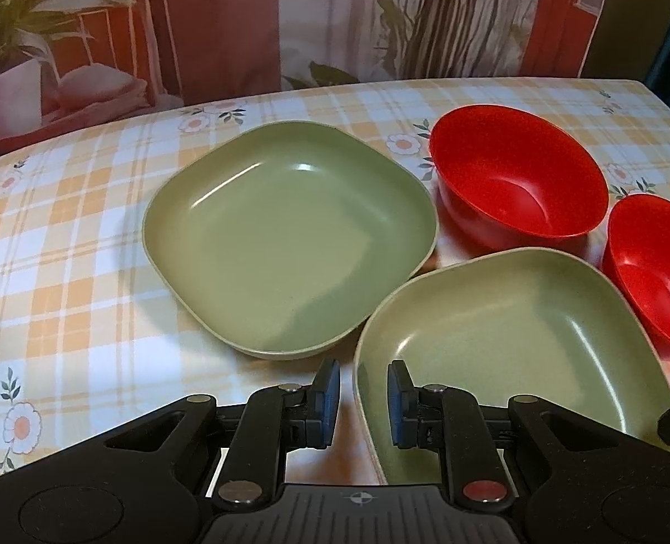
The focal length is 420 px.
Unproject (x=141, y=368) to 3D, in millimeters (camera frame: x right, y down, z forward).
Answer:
(-103, 51, 200)

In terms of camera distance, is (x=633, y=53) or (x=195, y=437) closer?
(x=195, y=437)

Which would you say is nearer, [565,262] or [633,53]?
[565,262]

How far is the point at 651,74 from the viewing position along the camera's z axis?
0.51 metres

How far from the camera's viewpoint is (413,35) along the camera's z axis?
0.39 m

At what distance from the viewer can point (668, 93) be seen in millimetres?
487

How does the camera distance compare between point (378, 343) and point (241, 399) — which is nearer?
point (378, 343)

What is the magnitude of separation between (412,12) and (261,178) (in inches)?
10.45

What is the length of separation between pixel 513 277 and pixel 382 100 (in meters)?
0.22

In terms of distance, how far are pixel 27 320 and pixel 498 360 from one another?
27.3 cm

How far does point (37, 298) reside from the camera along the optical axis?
219 millimetres

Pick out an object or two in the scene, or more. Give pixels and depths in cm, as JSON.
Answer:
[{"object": "checked tablecloth", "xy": [36, 284], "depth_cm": 22.5}]

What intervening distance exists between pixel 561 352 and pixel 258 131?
0.731 ft

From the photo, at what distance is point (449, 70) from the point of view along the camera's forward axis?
1.431ft

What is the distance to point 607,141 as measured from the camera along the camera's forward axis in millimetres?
327

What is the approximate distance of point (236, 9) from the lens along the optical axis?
1.117 feet

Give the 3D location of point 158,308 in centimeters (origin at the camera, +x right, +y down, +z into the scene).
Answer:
(-10.0, 2.1, 22.0)

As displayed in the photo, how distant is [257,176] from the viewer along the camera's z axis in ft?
0.87
